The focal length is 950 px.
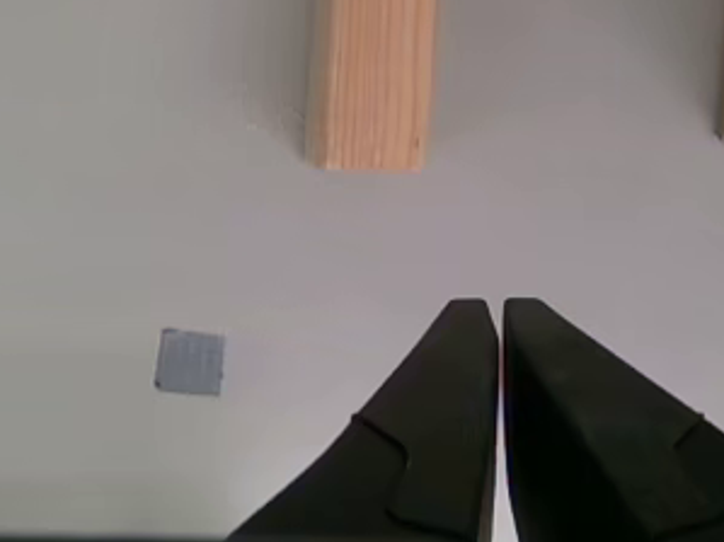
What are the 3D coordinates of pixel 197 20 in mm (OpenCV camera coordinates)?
(-61, -93, 349)

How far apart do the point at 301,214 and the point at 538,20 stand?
122 millimetres

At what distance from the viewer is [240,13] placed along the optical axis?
351mm

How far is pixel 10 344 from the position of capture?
1.177 feet

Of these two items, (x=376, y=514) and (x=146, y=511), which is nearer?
(x=376, y=514)

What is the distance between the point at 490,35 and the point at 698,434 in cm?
31.6

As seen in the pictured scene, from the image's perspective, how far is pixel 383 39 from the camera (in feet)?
0.934

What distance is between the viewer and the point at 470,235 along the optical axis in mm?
381

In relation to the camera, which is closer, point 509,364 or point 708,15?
point 509,364

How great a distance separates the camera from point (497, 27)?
36.8cm

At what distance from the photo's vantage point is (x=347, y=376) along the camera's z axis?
1.252 ft

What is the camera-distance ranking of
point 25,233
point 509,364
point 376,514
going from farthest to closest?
point 25,233
point 509,364
point 376,514

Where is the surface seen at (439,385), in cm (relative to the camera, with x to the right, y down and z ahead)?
(0.6, 0.9, 8.1)

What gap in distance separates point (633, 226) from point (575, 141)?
0.044 meters

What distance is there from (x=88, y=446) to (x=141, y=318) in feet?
0.172

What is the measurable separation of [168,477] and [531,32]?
0.736ft

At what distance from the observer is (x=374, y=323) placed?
1.246 feet

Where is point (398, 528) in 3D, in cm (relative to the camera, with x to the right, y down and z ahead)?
(0.2, 1.5, 5.9)

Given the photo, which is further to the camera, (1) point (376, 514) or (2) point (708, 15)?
(2) point (708, 15)

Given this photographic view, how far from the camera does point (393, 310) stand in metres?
0.380

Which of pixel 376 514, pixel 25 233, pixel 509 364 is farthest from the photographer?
pixel 25 233

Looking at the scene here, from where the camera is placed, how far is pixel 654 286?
15.62 inches

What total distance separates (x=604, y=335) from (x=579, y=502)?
0.334 m
